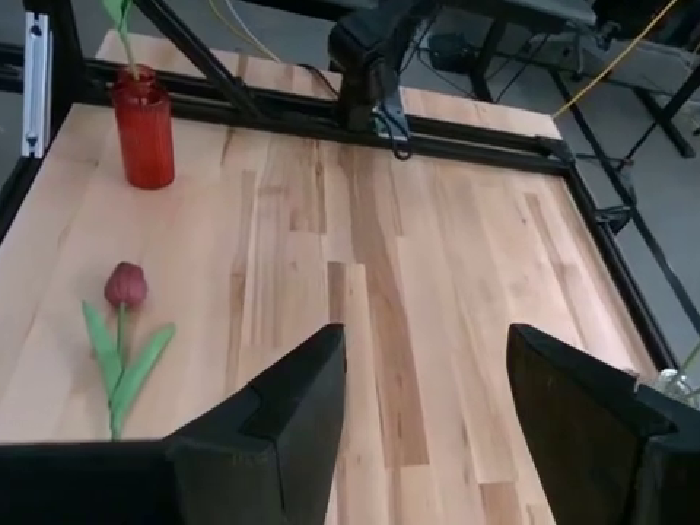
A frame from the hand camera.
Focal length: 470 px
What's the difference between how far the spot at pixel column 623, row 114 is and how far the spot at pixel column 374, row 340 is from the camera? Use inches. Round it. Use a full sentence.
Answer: The depth of the spot at pixel column 623, row 114 exceeds that of the spot at pixel column 374, row 340 by 99 inches.
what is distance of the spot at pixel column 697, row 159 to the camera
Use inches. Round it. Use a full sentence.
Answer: In camera coordinates, the spot at pixel column 697, row 159 has a depth of 112 inches.
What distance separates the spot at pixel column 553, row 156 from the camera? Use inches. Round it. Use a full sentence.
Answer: Relative to the camera, the spot at pixel column 553, row 156 sits at a depth of 30 inches.
